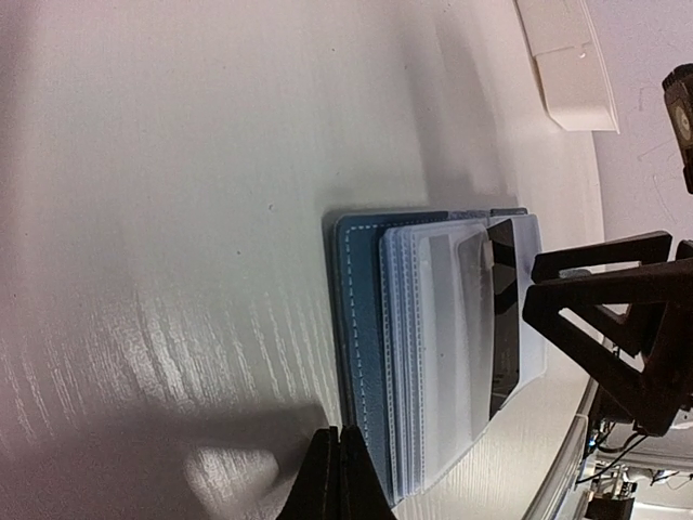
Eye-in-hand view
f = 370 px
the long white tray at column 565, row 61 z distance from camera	24.8 centimetres
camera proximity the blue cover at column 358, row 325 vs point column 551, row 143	the blue cover at column 358, row 325
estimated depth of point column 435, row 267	11.1 centimetres
